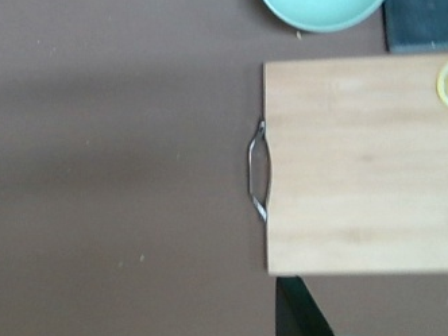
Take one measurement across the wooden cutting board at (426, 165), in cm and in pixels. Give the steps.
Physical span ~ 23.8 cm
Endpoints: (424, 56), (428, 271)
Span in the image = sqrt((428 - 424)**2 + (271 - 56)**2) = 215 px
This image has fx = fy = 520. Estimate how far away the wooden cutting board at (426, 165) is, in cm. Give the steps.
Distance = focal length * physical span / span in the image = 520 * 23.8 / 215 = 57.6 cm
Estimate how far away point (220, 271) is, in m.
0.60
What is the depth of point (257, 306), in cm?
60.0
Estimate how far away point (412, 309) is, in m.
0.58
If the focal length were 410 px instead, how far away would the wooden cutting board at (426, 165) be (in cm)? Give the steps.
Distance = focal length * physical span / span in the image = 410 * 23.8 / 215 = 45.4 cm
